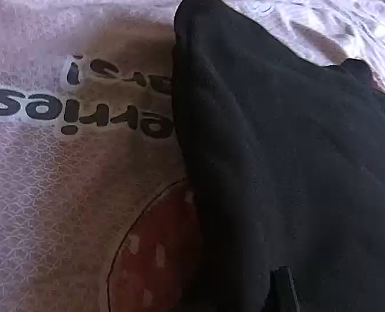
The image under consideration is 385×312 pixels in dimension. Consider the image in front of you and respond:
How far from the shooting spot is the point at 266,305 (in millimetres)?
106

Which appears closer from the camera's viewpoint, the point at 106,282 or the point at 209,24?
the point at 106,282

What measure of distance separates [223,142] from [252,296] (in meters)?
0.061

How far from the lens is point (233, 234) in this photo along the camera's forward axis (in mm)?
120

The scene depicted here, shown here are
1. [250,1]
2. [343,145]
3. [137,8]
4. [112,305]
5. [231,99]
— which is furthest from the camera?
[250,1]

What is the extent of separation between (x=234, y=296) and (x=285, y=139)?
0.272ft

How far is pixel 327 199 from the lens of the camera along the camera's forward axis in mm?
154

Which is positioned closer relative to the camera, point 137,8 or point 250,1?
point 137,8

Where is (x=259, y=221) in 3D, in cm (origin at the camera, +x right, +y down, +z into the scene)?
(2.4, 2.3, 12.6)

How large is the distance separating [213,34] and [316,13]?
0.806 ft

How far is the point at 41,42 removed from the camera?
176 millimetres

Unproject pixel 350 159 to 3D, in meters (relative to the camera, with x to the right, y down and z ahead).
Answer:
(0.083, 0.001, 0.176)

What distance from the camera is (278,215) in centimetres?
13.8

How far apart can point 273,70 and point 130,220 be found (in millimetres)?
110

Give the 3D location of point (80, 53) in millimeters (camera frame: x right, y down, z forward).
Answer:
(-62, -56, 183)

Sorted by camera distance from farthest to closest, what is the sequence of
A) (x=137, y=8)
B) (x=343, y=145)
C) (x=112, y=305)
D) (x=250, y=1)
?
1. (x=250, y=1)
2. (x=137, y=8)
3. (x=343, y=145)
4. (x=112, y=305)

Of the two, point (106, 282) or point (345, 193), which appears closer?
point (106, 282)

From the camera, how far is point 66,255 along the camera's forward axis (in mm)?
122

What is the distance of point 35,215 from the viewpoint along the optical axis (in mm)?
126

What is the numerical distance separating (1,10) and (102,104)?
0.094 m

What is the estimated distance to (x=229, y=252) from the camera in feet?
0.384

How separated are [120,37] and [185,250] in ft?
0.428

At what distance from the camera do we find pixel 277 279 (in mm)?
112
